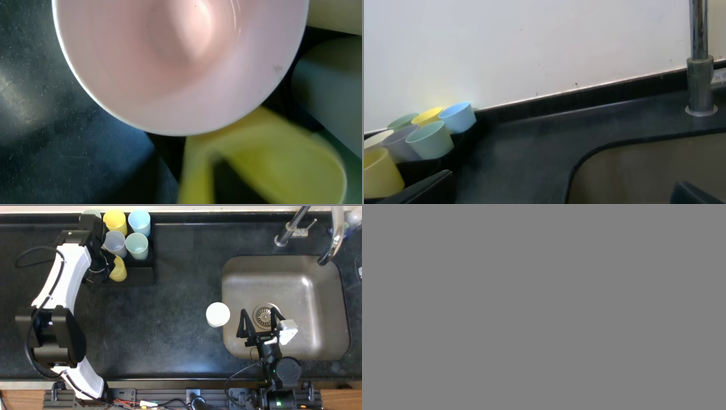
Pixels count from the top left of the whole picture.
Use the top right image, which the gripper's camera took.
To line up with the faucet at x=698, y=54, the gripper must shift right.
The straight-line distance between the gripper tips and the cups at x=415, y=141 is 42.5 cm.
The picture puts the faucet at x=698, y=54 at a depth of 34.7 cm.
